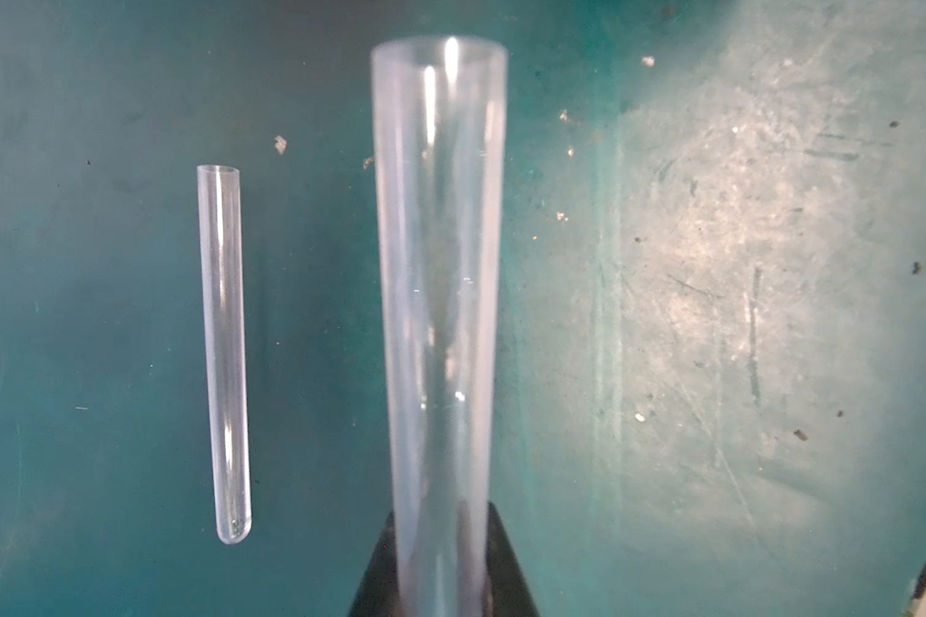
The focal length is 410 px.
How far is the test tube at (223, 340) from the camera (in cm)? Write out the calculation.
Real size ≈ 15.5 cm
Edge pixels: (217, 166), (231, 543)
Size in the image = √((231 - 217)² + (543 - 166)²) = 377 px
Distance from the camera = focal length × real size / size in the image = 410 × 15.5 / 377 = 16.9 cm
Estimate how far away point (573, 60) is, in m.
0.143
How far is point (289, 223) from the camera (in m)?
0.168
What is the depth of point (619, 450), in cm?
15.1
